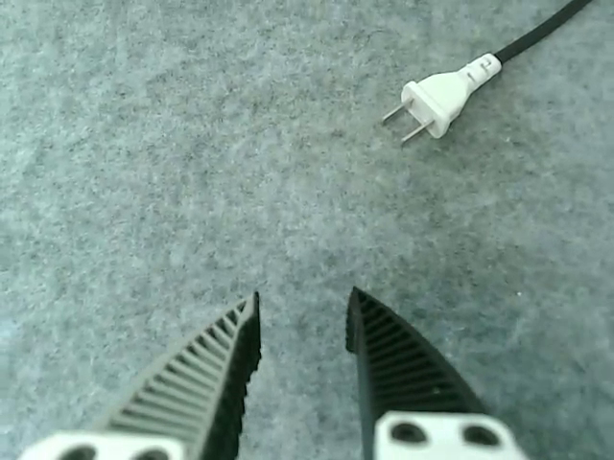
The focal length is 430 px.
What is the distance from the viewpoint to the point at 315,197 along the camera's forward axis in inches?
6.92

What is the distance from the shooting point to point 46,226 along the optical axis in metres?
0.185

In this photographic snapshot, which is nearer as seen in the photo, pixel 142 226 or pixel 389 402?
pixel 389 402

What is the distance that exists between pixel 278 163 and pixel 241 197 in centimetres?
2.1

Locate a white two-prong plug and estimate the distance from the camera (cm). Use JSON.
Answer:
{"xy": [432, 104], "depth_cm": 16.8}

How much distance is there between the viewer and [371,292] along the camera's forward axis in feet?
0.536

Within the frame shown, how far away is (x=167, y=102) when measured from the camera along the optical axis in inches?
7.69

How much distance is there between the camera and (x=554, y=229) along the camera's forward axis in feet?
0.536

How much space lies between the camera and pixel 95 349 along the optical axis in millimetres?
169

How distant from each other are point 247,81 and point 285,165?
4.5cm

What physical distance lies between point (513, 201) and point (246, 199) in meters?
0.105

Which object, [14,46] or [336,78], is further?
[14,46]

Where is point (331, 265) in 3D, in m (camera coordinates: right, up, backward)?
(0.010, -0.014, -0.168)

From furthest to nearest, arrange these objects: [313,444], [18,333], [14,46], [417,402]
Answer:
[14,46] → [18,333] → [313,444] → [417,402]

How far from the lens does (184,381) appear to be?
0.298 ft

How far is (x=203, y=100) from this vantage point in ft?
0.635

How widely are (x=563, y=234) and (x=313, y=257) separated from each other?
9.4 cm

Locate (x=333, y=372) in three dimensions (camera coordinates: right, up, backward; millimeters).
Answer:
(10, -52, -157)
